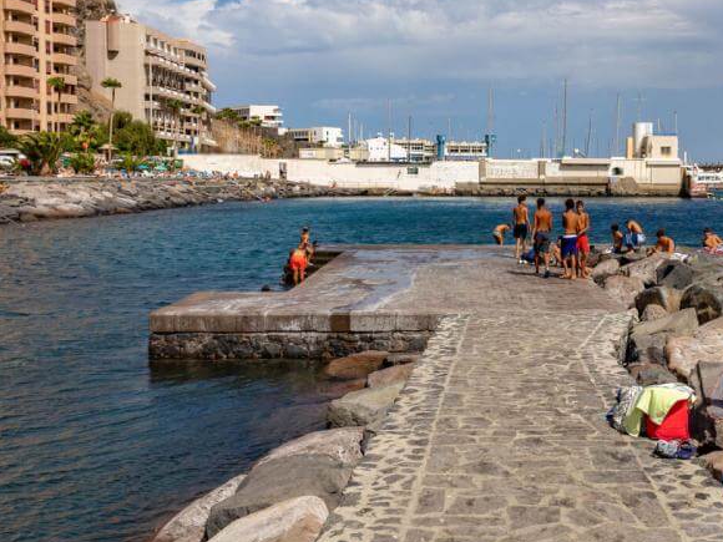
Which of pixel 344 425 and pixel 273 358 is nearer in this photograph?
pixel 344 425

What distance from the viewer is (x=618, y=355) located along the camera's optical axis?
482 inches

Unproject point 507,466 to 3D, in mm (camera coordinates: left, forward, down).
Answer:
(-1314, 7640, 1739)

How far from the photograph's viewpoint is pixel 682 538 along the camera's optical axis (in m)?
5.94

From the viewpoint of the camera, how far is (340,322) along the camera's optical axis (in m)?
16.0

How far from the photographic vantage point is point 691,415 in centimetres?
848

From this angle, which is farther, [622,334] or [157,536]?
[622,334]

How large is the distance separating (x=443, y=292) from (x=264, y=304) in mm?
3597

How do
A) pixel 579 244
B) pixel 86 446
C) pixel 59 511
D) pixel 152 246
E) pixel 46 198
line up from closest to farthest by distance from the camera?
1. pixel 59 511
2. pixel 86 446
3. pixel 579 244
4. pixel 152 246
5. pixel 46 198

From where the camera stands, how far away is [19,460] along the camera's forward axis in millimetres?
12084

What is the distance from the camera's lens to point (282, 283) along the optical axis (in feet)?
94.5

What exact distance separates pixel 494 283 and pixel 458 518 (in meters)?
12.8

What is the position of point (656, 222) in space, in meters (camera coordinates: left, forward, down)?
(-23.90, 67.06, -3.90)

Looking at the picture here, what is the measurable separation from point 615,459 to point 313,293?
467 inches

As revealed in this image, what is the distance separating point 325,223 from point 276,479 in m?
58.5

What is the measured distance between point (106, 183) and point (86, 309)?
56314 millimetres

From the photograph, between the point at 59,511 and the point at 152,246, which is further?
the point at 152,246

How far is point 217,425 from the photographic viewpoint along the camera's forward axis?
528 inches

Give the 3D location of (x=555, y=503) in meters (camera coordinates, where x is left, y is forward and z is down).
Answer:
(-1.53, 6.73, 1.84)

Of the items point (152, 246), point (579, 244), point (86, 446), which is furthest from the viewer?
point (152, 246)

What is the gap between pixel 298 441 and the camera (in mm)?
10280

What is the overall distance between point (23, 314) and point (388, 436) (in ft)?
54.7

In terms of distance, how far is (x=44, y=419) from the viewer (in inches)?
550
